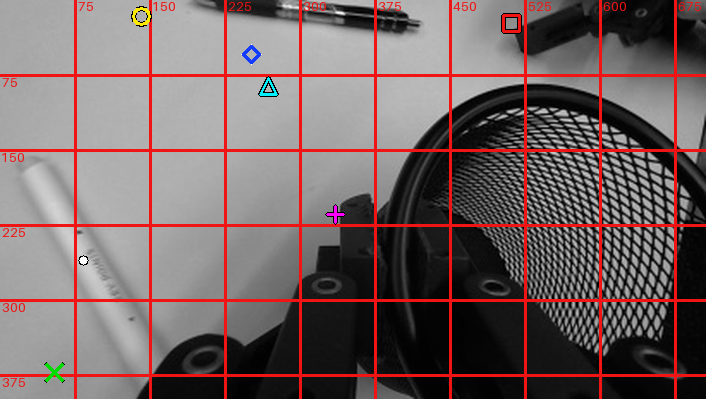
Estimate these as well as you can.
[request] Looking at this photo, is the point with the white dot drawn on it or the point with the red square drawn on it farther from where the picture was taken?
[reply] the point with the red square drawn on it
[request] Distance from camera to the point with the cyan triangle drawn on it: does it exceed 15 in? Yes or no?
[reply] no
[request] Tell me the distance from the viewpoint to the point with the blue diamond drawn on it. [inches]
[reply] 9.1 in
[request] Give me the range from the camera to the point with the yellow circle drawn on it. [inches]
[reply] 9.1 in
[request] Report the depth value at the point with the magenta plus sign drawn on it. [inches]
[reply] 7.8 in
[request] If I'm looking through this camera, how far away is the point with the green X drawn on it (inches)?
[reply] 6.1 in
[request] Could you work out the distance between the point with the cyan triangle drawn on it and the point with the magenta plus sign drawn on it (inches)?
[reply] 3.5 in
